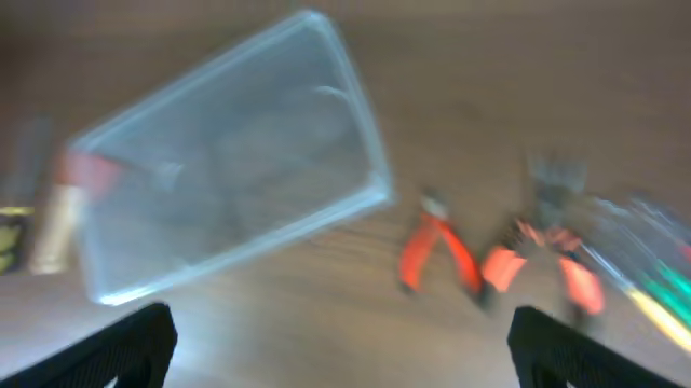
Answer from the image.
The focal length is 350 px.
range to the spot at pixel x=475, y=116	359 mm.
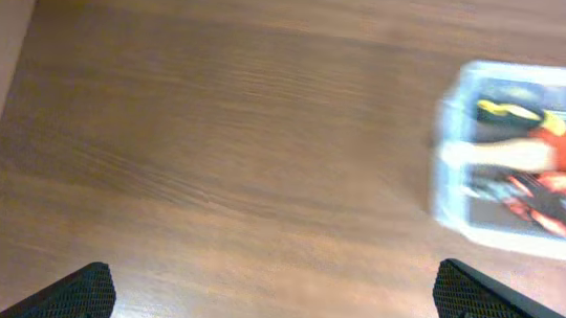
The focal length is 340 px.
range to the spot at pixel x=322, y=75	477 mm.
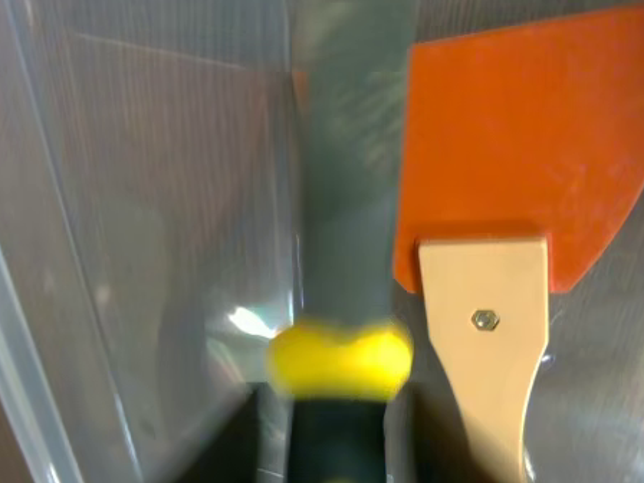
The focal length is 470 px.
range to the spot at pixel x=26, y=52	167 mm.
